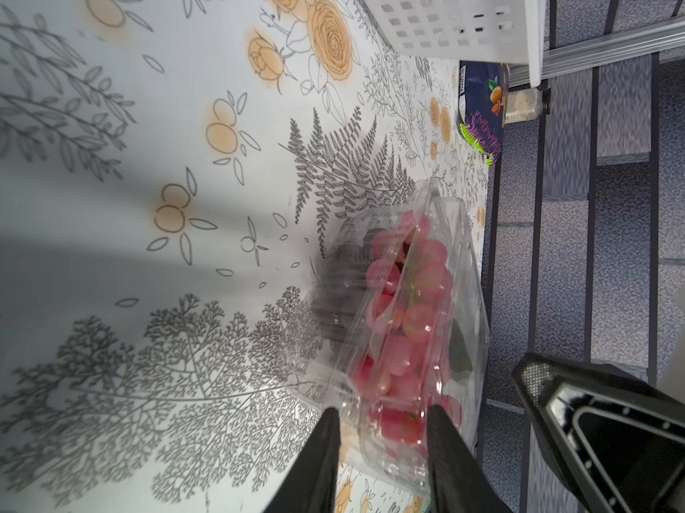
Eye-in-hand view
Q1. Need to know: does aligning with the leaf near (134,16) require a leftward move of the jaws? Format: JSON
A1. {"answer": true}

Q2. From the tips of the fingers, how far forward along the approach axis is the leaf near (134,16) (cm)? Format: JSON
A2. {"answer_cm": 5.1}

